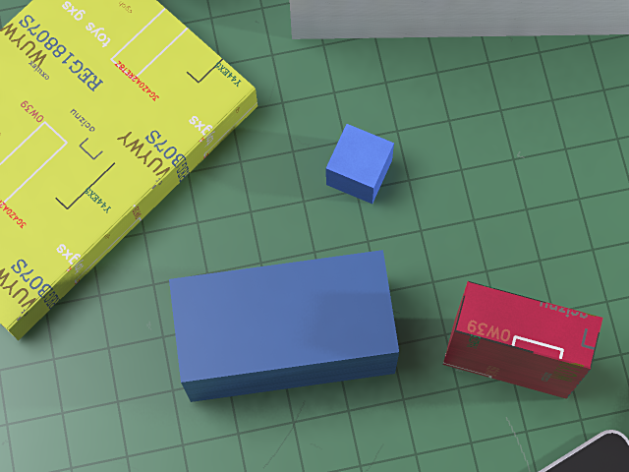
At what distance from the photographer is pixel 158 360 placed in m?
0.861

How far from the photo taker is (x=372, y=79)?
909 mm

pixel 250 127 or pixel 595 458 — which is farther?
pixel 250 127

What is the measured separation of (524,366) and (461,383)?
58mm

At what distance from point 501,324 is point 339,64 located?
0.708ft

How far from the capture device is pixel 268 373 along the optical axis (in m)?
0.807

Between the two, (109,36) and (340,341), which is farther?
(109,36)

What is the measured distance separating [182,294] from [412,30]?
0.223 metres

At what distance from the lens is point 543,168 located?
89.1cm

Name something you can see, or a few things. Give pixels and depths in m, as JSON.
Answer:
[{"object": "box", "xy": [522, 340], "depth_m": 0.775}]

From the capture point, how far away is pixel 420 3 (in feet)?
2.856

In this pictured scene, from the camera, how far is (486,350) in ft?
2.613

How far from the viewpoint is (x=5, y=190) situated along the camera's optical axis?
861 millimetres

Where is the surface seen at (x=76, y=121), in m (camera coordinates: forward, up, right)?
(0.873, 0.066, -0.138)

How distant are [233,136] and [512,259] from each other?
18.0 centimetres

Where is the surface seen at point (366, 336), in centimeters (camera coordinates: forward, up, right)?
(80.5, -5.4, 2.7)

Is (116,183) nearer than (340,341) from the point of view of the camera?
No

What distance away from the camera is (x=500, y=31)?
2.985 ft
